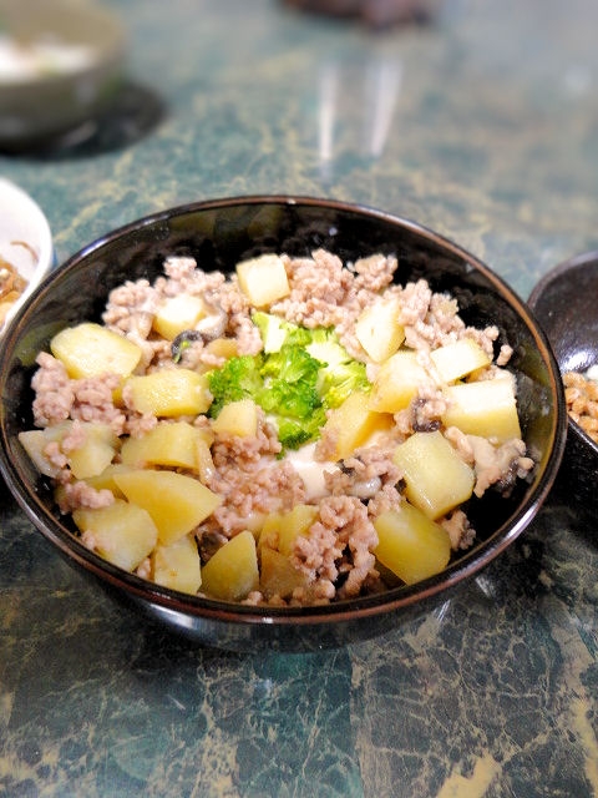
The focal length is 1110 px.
camera to the food in bowl located at (x=277, y=428) distance pls
I need it in inches. Round it. Spell it out. Thirteen inches.
Please compute the straight-line distance between the diced potato cube located at (x=168, y=500) and the food in bowl located at (x=277, y=428). I need it in inches. Round it. Spell it out. Two inches.
camera to point (x=323, y=515) longer than camera to point (x=399, y=192)? Yes or no? No.
How far away from the viewer does the green broccoli located at (x=290, y=378) sit (inches)? Round it. Spell it out. Fourteen inches.
Need depth of the diced potato cube located at (x=168, y=500) from the camera. I need it in inches. Round it. Spell it out. Twelve inches.
Can you measure the green broccoli located at (x=290, y=378) to point (x=323, y=515) (inches)? Round it. Spell it out. Two inches.
